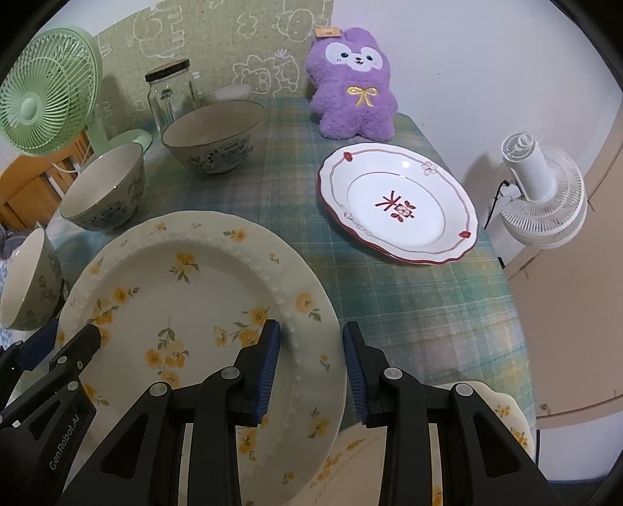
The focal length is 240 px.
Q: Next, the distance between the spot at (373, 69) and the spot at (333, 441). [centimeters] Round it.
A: 42 cm.
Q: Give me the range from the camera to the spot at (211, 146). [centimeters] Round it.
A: 20 cm.
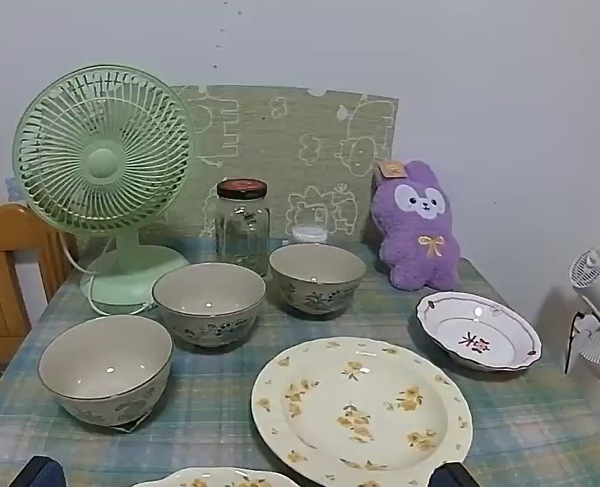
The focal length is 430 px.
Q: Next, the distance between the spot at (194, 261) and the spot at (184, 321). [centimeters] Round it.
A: 27 cm.
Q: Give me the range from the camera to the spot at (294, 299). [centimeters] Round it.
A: 53 cm.
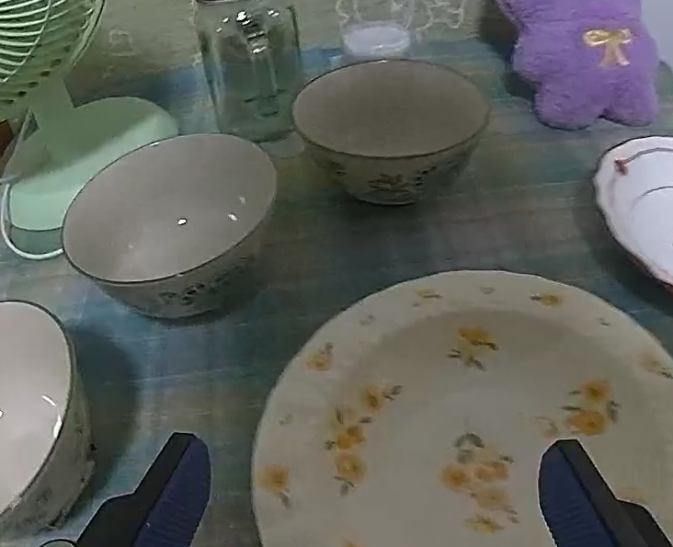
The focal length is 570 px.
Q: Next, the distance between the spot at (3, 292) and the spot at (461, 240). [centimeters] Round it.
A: 33 cm.
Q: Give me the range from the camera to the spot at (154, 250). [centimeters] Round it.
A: 34 cm.
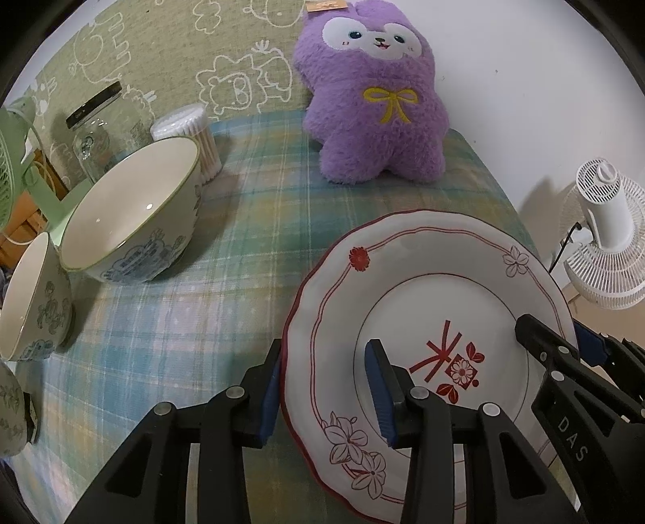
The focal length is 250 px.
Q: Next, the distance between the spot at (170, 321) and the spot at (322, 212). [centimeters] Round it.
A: 14 cm.
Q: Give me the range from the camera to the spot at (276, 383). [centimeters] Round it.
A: 9 cm.
